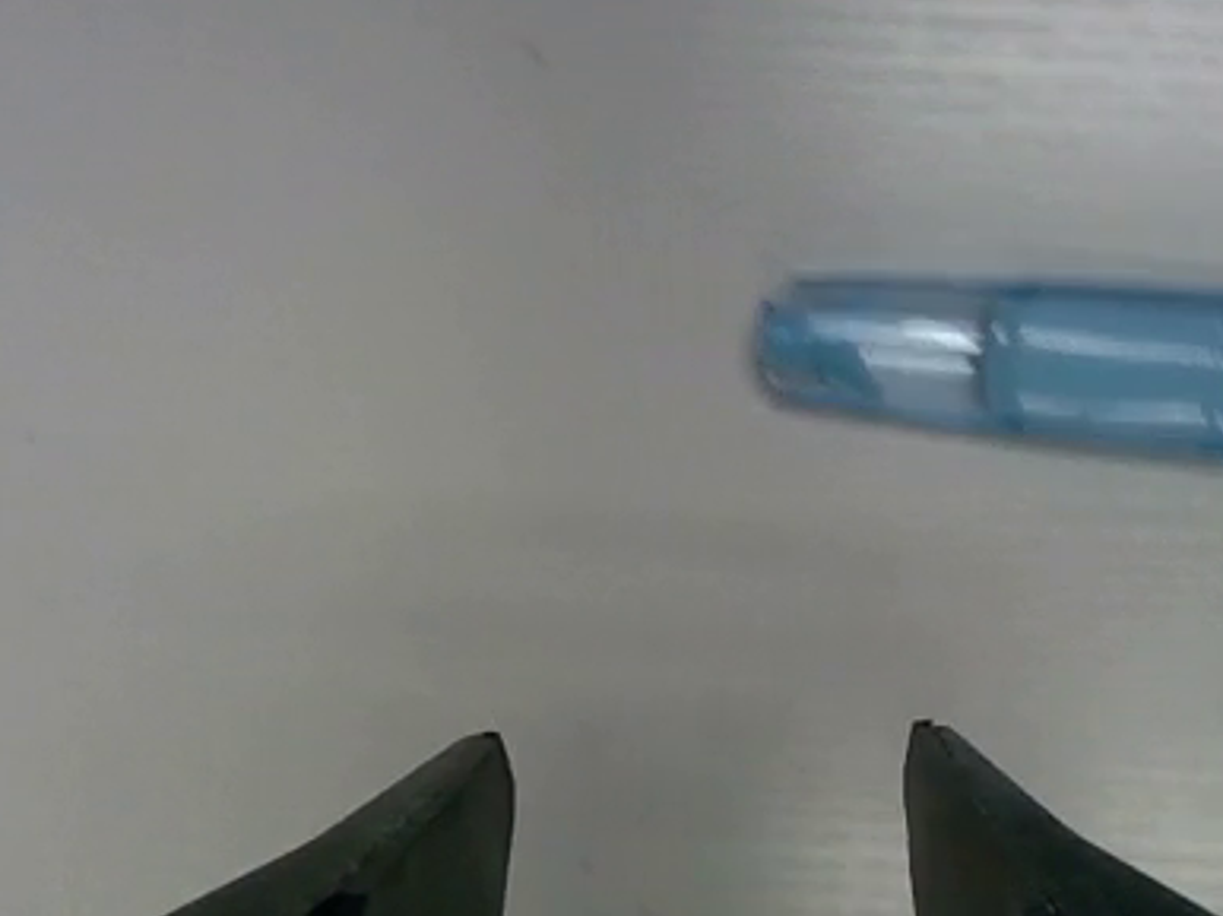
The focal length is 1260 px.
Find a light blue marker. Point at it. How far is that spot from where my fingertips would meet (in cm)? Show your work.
Where the fingertips would meet: at (707, 758), depth: about 14.9 cm
Light blue marker: at (1107, 366), depth: about 19.8 cm
Ahead = object depth - fingertip depth = 19.8 - 14.9 = 4.9 cm
Right of the fingertips: about 6.2 cm
Down from the fingertips: about -5.6 cm
Total distance = sqrt(ahead^2 + right^2 + down^2) = sqrt(4.9^2 + 6.2^2 + (-5.6)^2) = 9.7 cm
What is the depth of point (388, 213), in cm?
21.7
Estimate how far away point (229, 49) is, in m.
0.214
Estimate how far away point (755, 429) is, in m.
0.219
